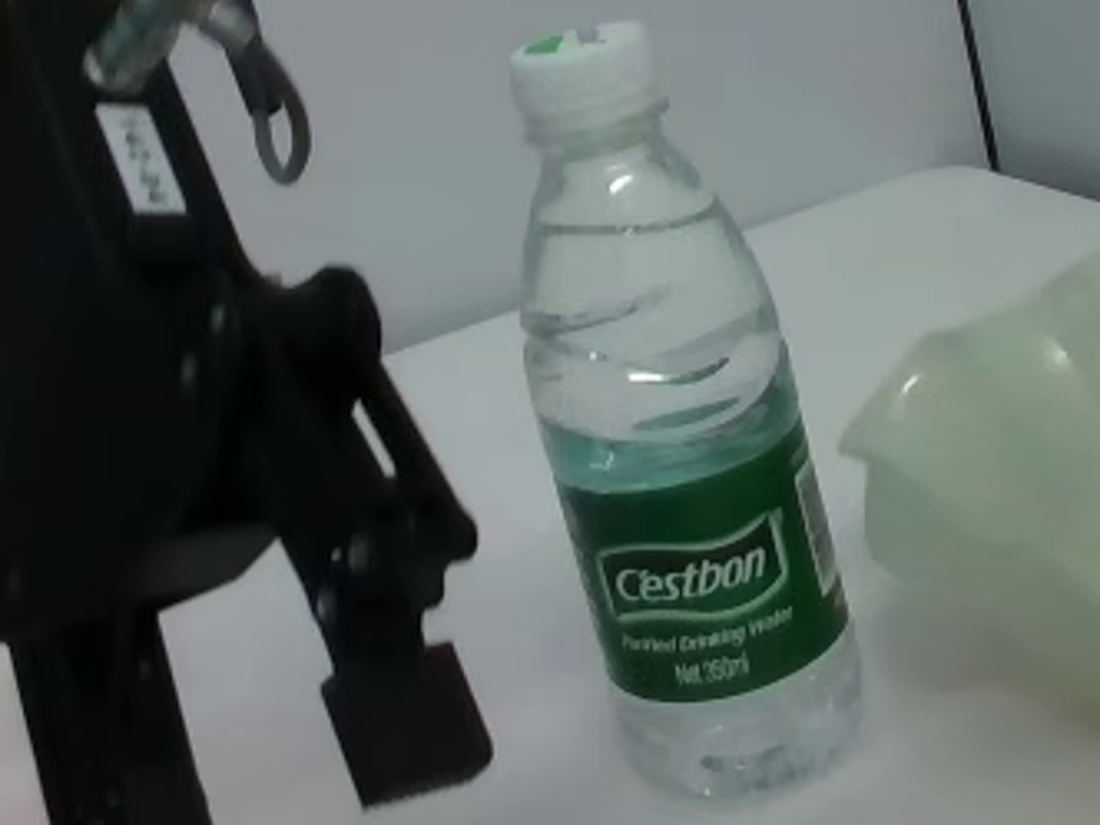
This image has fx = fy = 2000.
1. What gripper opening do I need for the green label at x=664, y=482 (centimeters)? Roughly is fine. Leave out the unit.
6
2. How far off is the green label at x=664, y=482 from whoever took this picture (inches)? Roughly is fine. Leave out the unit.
17
